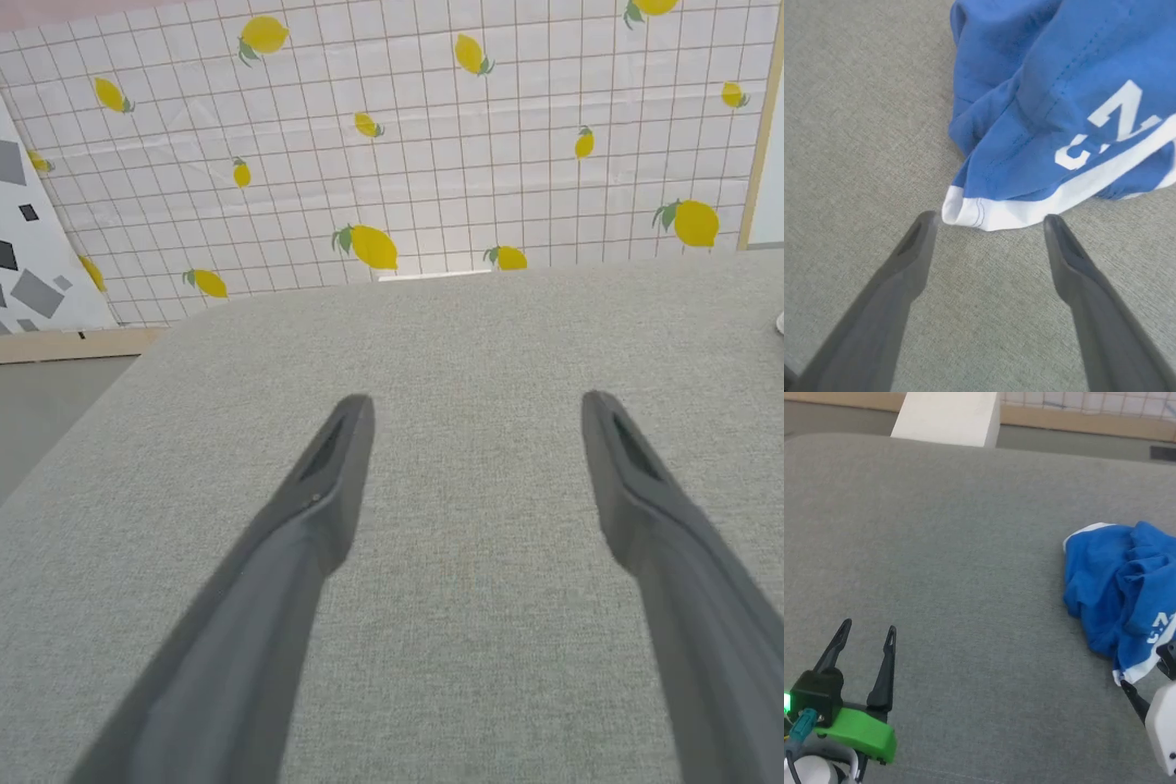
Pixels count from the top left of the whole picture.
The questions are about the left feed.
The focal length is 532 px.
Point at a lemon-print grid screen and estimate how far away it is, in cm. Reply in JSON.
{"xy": [413, 140], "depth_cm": 88.3}
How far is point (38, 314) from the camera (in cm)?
109.6
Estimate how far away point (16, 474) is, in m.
0.89
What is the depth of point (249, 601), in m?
0.06
